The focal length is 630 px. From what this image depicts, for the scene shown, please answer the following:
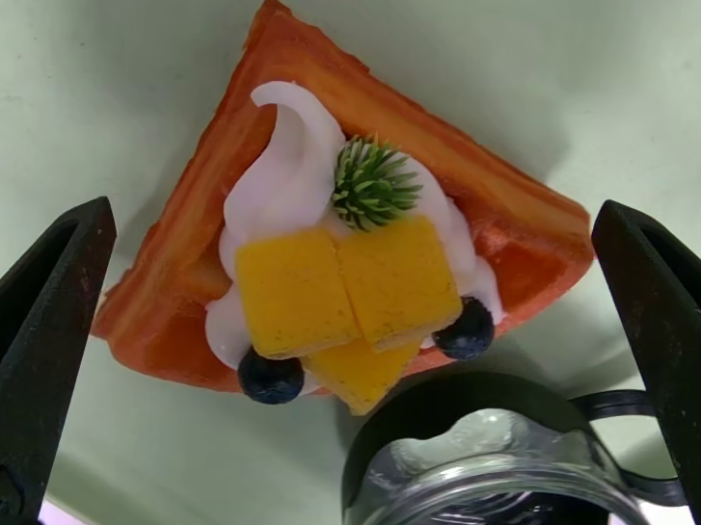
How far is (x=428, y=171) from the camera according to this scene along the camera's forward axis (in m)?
0.115

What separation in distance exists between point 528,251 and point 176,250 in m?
0.071

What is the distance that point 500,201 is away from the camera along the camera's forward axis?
4.92 inches

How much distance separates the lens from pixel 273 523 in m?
0.214

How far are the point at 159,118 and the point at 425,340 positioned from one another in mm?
80

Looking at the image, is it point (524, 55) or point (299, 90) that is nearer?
point (299, 90)

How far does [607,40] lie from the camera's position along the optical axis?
147mm

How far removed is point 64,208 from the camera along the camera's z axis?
6.03 inches

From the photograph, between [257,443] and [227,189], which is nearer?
[227,189]

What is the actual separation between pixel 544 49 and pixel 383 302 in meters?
0.077

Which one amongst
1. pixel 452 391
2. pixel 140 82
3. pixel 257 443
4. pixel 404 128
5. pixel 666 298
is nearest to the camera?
pixel 666 298

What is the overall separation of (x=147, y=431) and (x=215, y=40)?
120mm

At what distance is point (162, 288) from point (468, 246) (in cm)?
6.2

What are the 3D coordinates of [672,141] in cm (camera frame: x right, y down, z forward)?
(7.9, -3.0, 16.1)

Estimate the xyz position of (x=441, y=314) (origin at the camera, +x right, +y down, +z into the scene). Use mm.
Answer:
(16, 9, 113)

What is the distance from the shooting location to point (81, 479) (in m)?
0.196

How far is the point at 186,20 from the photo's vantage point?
0.135 metres

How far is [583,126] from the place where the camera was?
15.7 centimetres

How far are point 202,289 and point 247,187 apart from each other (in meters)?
0.026

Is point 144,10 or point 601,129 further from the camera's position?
point 601,129

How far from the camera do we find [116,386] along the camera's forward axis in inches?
7.14

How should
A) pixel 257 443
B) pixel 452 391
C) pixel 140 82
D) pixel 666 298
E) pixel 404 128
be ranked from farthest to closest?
pixel 257 443
pixel 452 391
pixel 140 82
pixel 404 128
pixel 666 298

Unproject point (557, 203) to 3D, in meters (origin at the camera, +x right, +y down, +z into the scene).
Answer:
(0.044, -0.013, 0.137)
